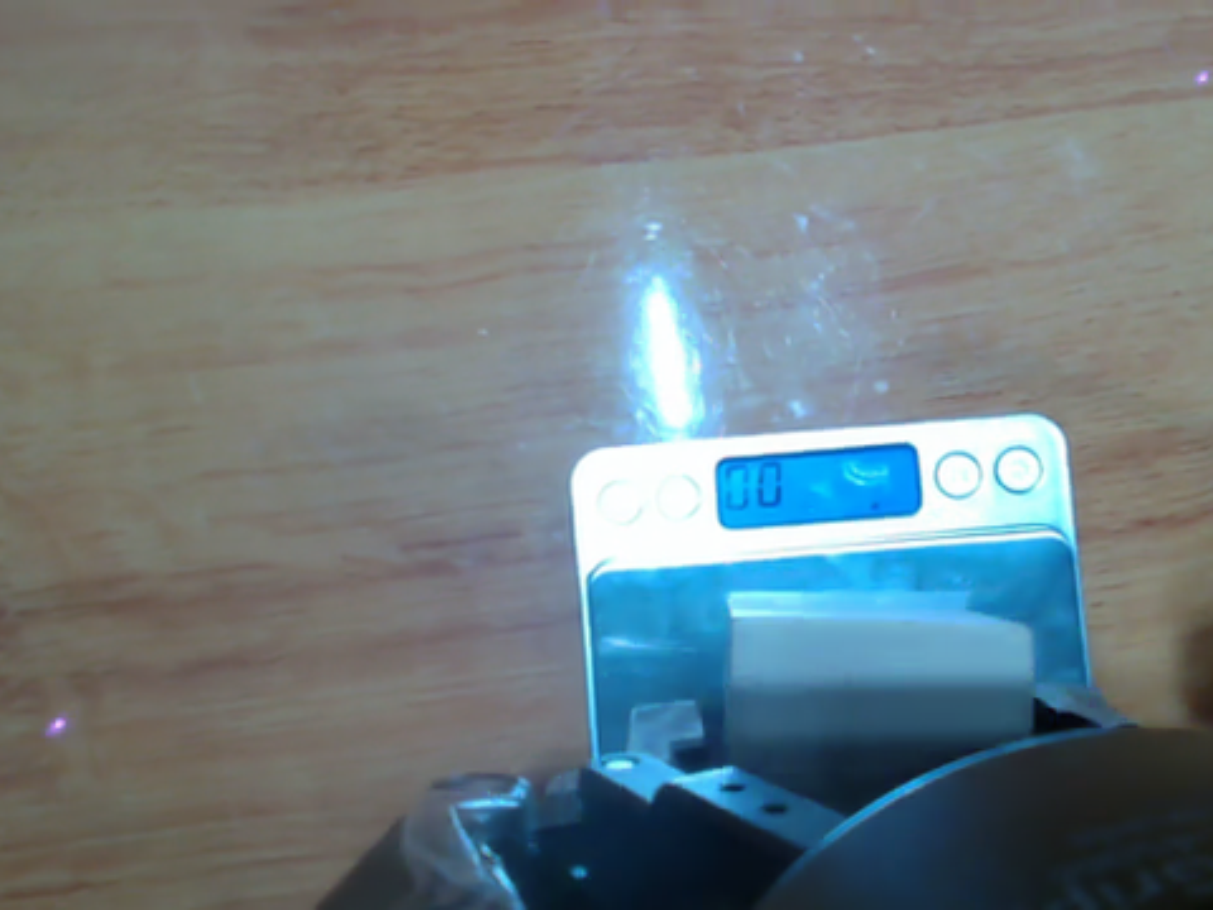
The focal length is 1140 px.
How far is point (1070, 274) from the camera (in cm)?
26.7
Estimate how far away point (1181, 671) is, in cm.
26.0
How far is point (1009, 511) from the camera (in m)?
0.254
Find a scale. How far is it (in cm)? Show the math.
Location: (870, 514)
Edge pixels: (582, 609), (1076, 569)
Apparent size = √((1076 - 582)² + (609 - 569)²) = 496 px
Physical size ≈ 10.9 cm
Depth = focal length · physical size / apparent size = 1140 · 10.9 / 496 = 25.1 cm
